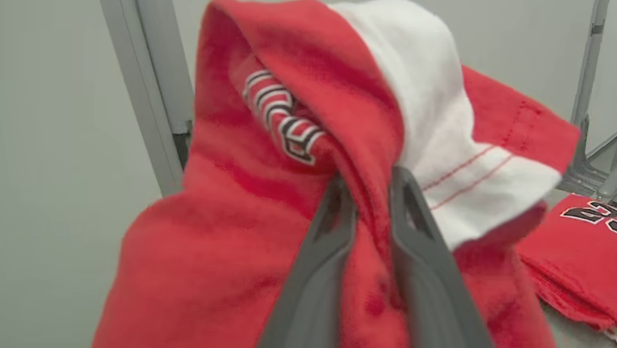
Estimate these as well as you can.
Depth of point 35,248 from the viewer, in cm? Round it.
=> 48
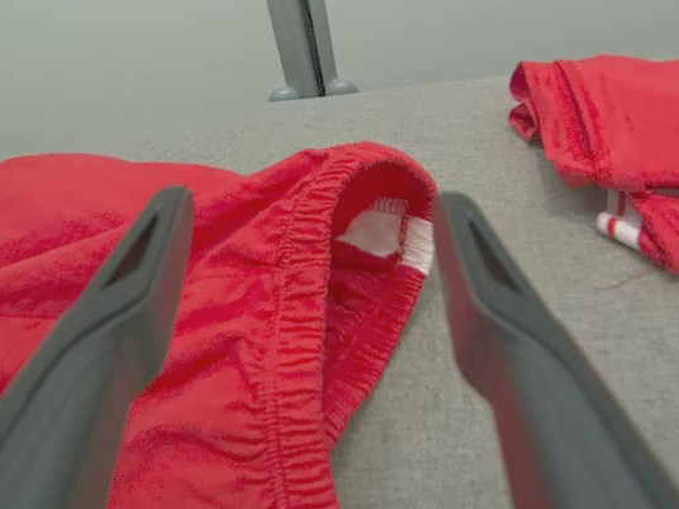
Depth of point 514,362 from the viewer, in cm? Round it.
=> 8
